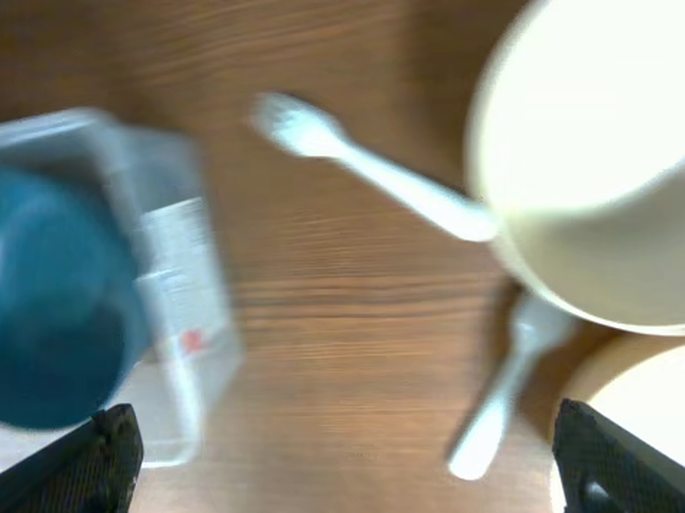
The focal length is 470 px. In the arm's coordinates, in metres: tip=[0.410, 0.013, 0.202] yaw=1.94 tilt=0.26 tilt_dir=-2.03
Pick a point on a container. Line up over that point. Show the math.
Container: at (132, 164)
Going straight down, the gripper lands at: (395, 236)
Error right in the image: about -0.117 m
Error up in the image: about 0.047 m
Image right, in the arm's axes = (cos(yaw), sin(yaw)) = (cos(1.94), sin(1.94)) = (-0.361, 0.933)
Image up, in the arm's axes = (-sin(yaw), cos(yaw)) = (-0.933, -0.361)
Move = error right * image right + error up * image up = -0.117 * (-0.361, 0.933) + 0.047 * (-0.933, -0.361) = (-0.002, -0.126) m
Target = tip + move = (0.410, 0.013) + (-0.002, -0.126) = (0.408, -0.113) m
Length of the move = sqrt((-0.002)^2 + (-0.126)^2) = 0.126 m
Lined up before the move (within 0.02 m)? 0.126 >= 0.02, so no
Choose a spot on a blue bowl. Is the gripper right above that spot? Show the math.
Blue bowl: at (13, 301)
Going straight down, the gripper lands at: (395, 236)
Error right in the image: about -0.281 m
Error up in the image: about -0.058 m
Image right, in the arm's axes = (cos(yaw), sin(yaw)) = (cos(1.94), sin(1.94)) = (-0.361, 0.933)
Image up, in the arm's axes = (-sin(yaw), cos(yaw)) = (-0.933, -0.361)
Move = error right * image right + error up * image up = -0.281 * (-0.361, 0.933) + (-0.058) * (-0.933, -0.361) = (0.156, -0.241) m
Target = tip + move = (0.410, 0.013) + (0.156, -0.241) = (0.566, -0.228) m
Length of the move = sqrt(0.156^2 + (-0.241)^2) = 0.287 m
Lined up (within 0.02 m)? 0.287 >= 0.02, so no
